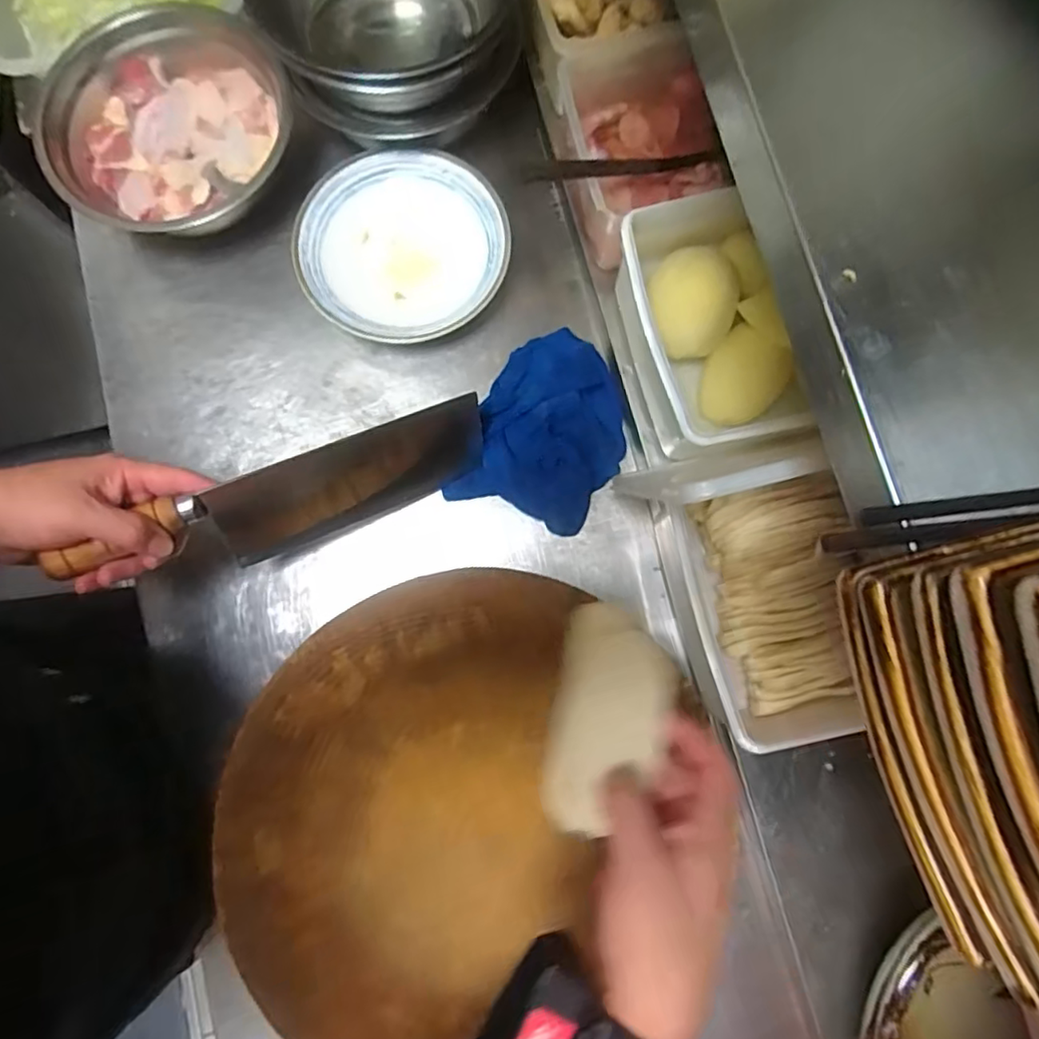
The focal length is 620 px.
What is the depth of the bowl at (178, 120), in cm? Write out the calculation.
Endpoints: (32, 120), (292, 120)
Real span ≈ 25.1 cm
Span in the image = 292 - 32 = 260 px
Depth = focal length · real span / span in the image = 620 · 25.1 / 260 = 59.9 cm
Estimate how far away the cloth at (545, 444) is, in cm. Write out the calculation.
Endpoints: (592, 344), (518, 510)
Real span ≈ 16.7 cm
Span in the image = √((592 - 518)² + (510 - 344)²) = 182 px
Depth = focal length · real span / span in the image = 620 · 16.7 / 182 = 56.9 cm
